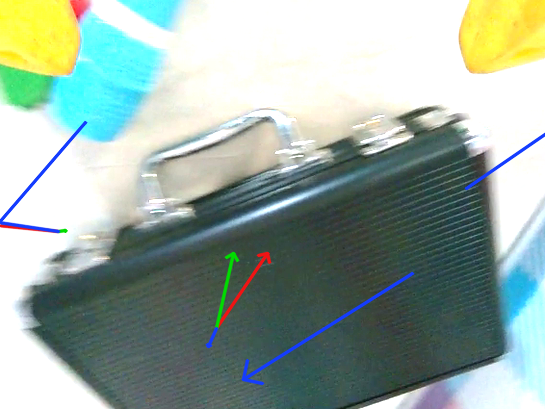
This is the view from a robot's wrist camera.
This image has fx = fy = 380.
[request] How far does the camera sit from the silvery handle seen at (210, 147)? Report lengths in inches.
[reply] approx. 9.7 in
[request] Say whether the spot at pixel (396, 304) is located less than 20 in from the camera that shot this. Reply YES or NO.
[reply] YES
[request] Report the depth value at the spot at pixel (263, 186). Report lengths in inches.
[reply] approx. 9.1 in
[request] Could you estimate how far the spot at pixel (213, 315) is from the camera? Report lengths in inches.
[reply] approx. 9.4 in
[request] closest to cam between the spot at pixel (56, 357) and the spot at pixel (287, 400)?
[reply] the spot at pixel (56, 357)
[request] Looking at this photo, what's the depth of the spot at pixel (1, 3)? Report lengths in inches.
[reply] approx. 2.7 in
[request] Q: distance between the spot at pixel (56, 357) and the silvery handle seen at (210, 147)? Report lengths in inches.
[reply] approx. 6.5 in
